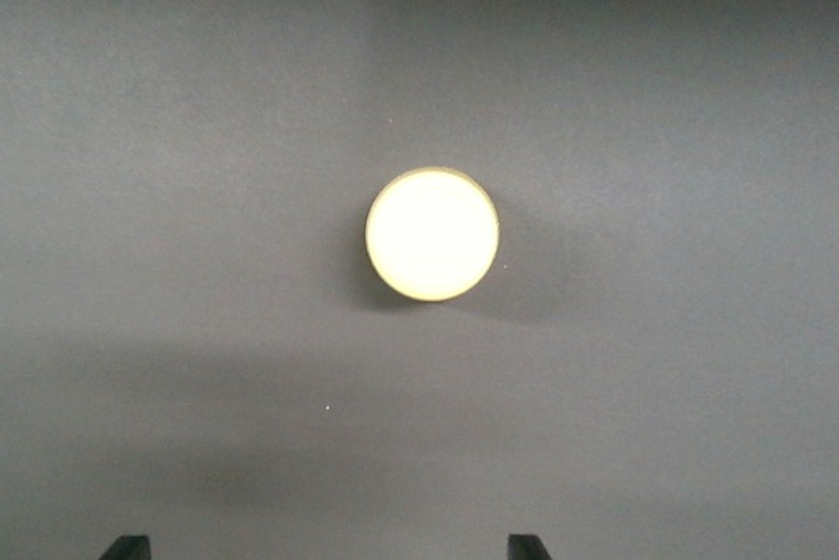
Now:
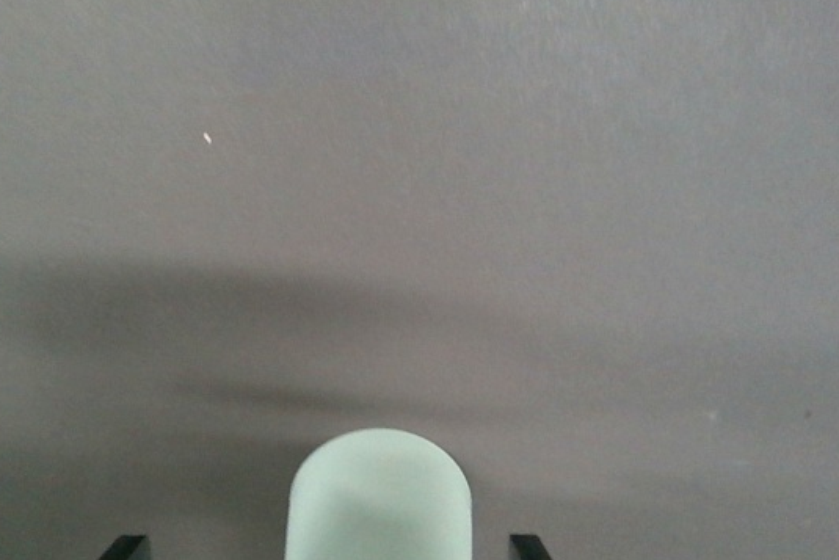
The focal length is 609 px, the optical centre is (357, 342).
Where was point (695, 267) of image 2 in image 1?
[621, 472]
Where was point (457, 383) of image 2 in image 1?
[479, 544]
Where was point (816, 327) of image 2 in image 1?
[704, 507]
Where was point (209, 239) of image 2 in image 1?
[327, 461]
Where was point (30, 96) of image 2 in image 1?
[227, 386]
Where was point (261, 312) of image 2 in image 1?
[357, 503]
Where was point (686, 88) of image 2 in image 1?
[601, 374]
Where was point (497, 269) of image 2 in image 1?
[499, 475]
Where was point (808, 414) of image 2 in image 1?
out of view
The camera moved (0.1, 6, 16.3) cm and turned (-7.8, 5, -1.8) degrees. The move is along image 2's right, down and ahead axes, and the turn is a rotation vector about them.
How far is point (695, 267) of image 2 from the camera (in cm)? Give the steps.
In image 1: (621, 472)
Lens distortion: small
Without the rotation = (621, 472) rotated by (7.8, -5, 1.8) degrees = (553, 391)
Parallax in x = 553 - 695 = -142 px
Pixels from centre = 553 - 357 = 196 px
Depth = (focal length * move right - pixels from centre * move ahead) / parallax = (609 * 0.1 - 196 * 16.3) / (-142) = (60.9 - 3194.8) / (-142) = -3133.9 / (-142) = 22.1 cm
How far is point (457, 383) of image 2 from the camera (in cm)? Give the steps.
In image 1: (479, 544)
Lens distortion: small
Without the rotation = (479, 544) rotated by (7.8, -5, 1.8) degrees = (416, 456)
Parallax in y = 456 - 383 = 73 px
Pixels from centre = 456 - 342 = 114 px
Depth = (focal length * move down - pixels from centre * move ahead) / parallax = (609 * 6 - 114 * 16.3) / 73 = (3654 - 1858.2) / 73 = 1795.8 / 73 = 24.6 cm
